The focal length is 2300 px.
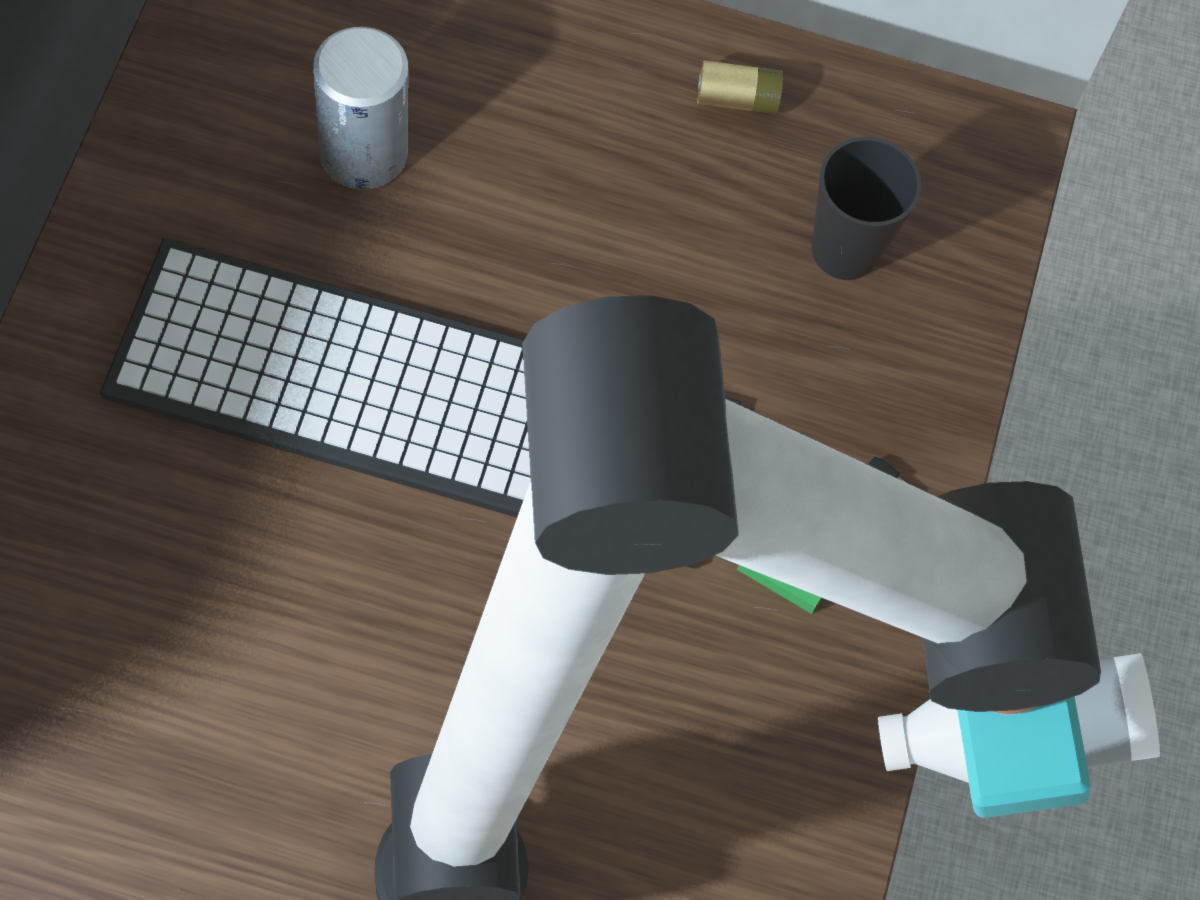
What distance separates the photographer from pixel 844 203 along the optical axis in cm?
170.3

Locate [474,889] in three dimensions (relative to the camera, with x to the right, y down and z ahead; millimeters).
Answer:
(-74, 259, 1355)

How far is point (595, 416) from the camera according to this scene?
82.7 centimetres

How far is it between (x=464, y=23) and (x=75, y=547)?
0.51 m

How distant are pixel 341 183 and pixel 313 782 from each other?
1.485 ft

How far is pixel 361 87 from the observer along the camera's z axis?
159.9 centimetres

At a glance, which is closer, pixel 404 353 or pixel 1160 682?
pixel 404 353

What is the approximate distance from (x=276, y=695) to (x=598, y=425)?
0.77 metres

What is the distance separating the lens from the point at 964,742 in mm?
1123

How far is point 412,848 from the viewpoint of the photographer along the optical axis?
1.36 m

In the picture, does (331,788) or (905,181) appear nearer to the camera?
(331,788)

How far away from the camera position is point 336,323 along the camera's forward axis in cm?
164.5

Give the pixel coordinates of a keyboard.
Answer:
[328,376]

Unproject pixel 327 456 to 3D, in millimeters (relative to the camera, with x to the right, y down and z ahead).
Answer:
(-190, 5, 1605)

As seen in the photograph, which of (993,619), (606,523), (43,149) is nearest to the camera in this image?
(606,523)

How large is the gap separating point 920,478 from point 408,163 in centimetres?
44.5

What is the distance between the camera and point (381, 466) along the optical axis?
5.260 feet

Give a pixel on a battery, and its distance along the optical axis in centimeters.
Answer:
(740, 87), 173.2 centimeters

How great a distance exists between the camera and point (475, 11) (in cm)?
177.6
